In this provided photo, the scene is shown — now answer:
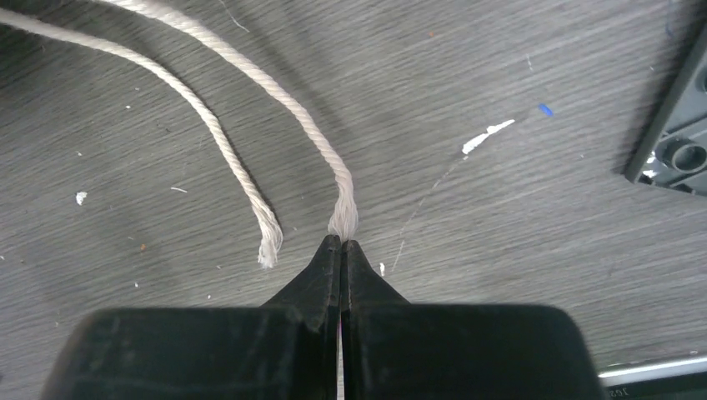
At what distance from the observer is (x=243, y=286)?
220 mm

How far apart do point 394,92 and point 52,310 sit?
272mm

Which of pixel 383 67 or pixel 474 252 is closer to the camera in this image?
pixel 383 67

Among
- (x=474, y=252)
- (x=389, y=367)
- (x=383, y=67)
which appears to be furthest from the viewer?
(x=474, y=252)

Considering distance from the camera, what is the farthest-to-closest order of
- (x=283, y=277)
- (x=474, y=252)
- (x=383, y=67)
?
(x=283, y=277)
(x=474, y=252)
(x=383, y=67)

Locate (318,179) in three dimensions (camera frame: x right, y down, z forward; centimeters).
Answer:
(-1.6, -1.3, 19.2)

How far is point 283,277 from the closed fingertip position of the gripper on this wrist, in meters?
0.078

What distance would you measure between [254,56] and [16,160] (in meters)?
0.163

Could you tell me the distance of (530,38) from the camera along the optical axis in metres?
0.158

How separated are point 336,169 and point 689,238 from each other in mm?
179

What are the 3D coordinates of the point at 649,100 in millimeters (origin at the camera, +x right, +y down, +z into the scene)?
(134, -47, 159)

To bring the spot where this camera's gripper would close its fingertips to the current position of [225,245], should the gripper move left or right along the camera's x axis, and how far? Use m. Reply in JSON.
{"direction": "left", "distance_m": 0.070}

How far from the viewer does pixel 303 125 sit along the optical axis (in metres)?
0.181

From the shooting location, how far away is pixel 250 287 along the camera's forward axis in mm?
220

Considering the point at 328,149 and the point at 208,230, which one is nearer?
the point at 328,149

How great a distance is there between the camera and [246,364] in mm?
32

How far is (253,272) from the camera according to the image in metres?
0.216

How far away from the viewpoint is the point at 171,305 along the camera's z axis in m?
0.232

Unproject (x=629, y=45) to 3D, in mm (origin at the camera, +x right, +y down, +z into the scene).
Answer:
(121, -69, 154)

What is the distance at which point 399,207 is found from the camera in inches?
7.52

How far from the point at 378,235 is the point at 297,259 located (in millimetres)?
50

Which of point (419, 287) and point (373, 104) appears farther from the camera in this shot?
point (419, 287)

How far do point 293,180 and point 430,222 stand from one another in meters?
0.077

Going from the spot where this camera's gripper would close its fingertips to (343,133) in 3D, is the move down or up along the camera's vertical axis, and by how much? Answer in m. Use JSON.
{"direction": "up", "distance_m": 0.054}

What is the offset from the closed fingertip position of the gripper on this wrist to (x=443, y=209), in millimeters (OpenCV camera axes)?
(52, -15, 39)

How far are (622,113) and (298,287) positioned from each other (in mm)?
166

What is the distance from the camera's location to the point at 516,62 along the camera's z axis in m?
0.162
